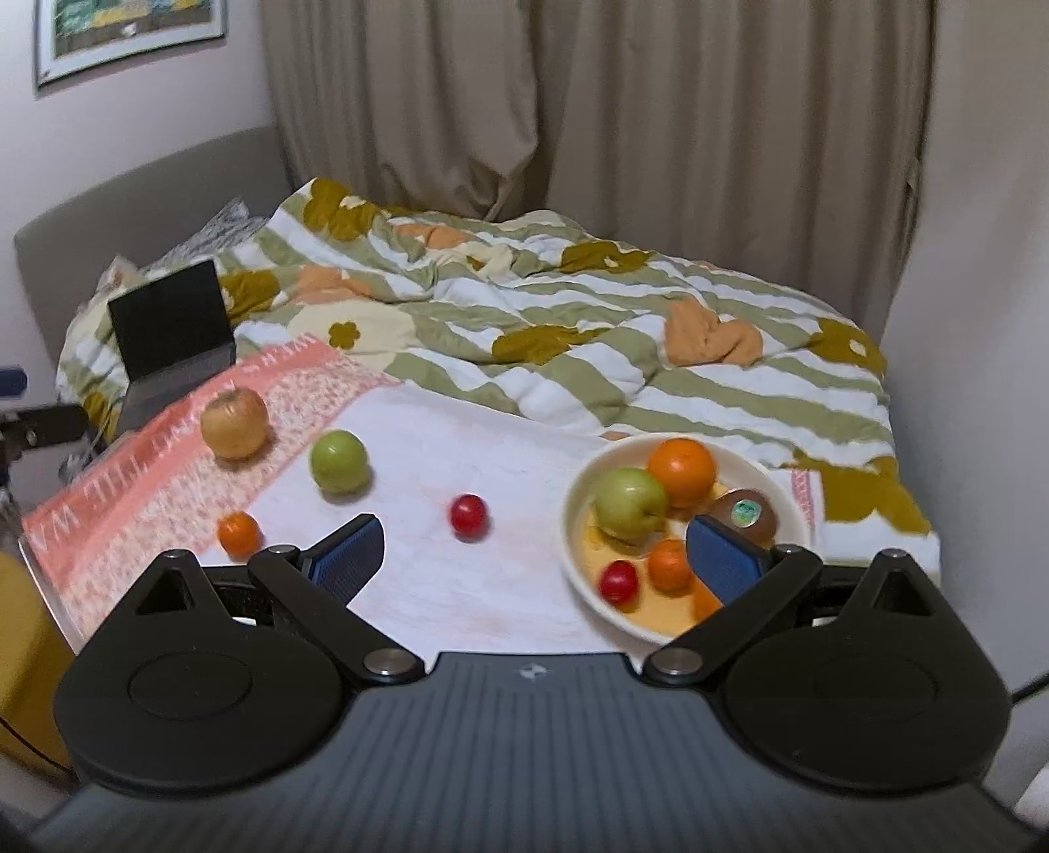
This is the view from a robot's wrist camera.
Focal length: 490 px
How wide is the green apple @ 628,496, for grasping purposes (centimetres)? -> 5.5 cm
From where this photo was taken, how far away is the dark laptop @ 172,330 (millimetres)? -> 878 mm
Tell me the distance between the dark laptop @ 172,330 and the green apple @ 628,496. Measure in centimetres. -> 105.4 cm
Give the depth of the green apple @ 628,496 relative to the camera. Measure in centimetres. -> 34.3 cm
